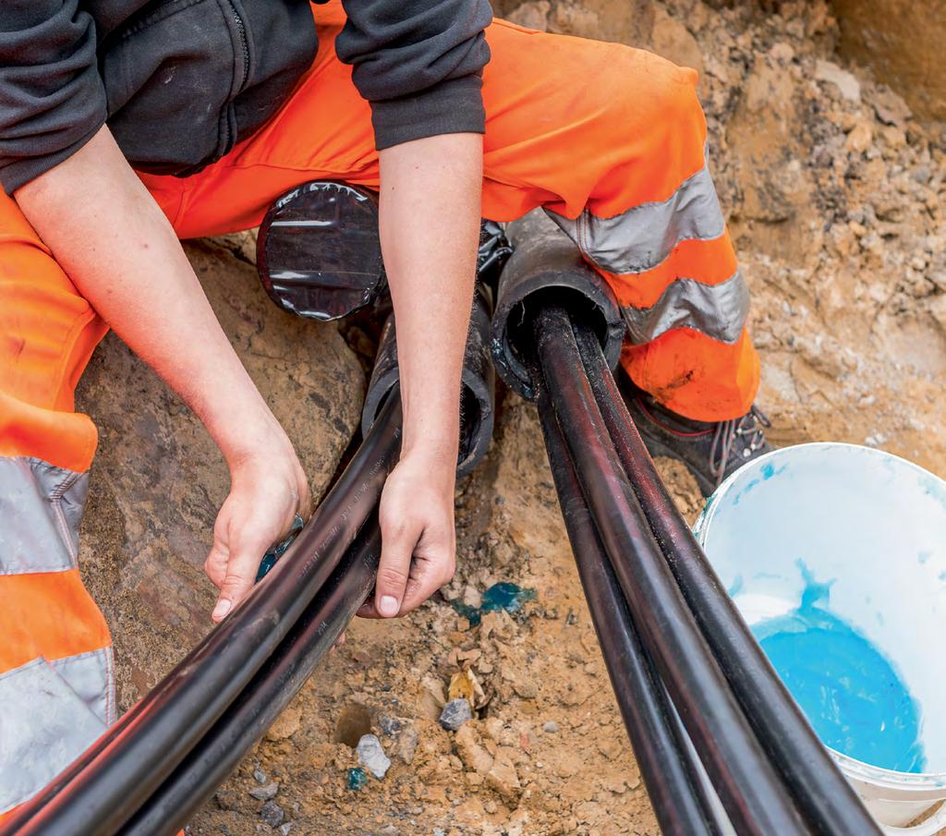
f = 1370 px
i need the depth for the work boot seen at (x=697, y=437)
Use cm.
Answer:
179 centimetres
